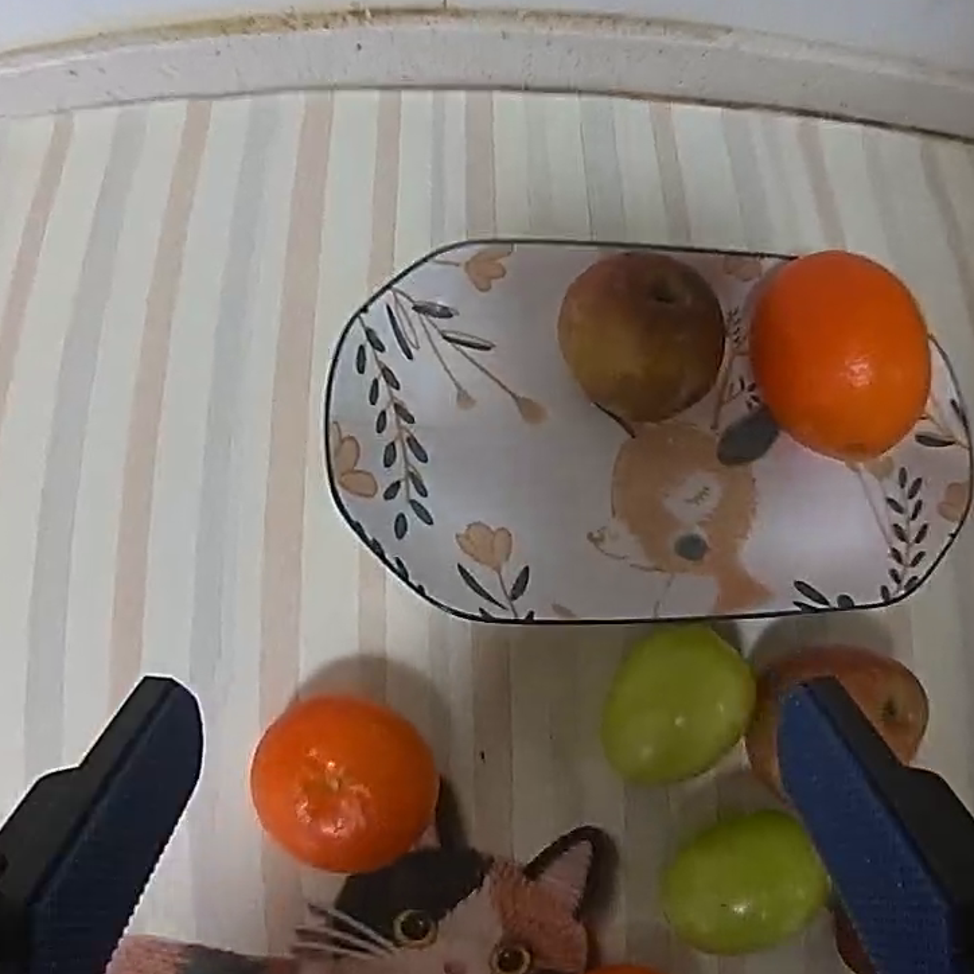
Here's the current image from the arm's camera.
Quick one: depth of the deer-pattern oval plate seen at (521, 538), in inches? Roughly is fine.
approximately 12 inches
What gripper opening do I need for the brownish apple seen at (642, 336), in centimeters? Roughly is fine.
approximately 6 centimeters
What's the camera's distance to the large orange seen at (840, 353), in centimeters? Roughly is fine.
approximately 28 centimeters
